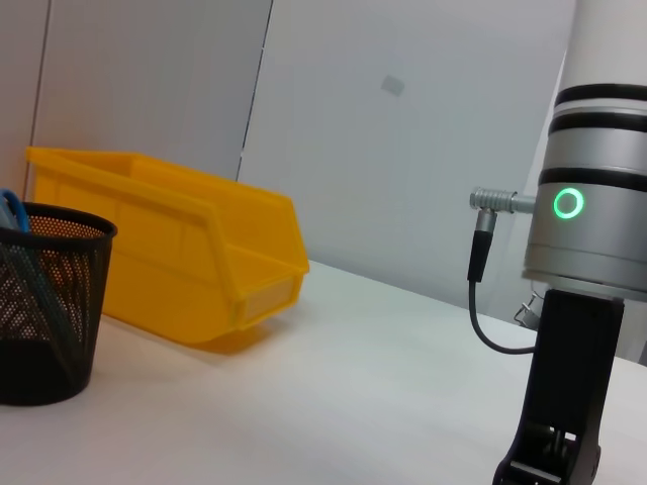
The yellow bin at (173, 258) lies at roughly 47.9 cm from the camera.
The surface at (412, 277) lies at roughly 87.3 cm from the camera.
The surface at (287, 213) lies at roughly 57.4 cm from the camera.
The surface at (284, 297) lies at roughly 55.2 cm from the camera.
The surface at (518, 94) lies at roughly 80.3 cm from the camera.
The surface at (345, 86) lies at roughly 86.5 cm from the camera.
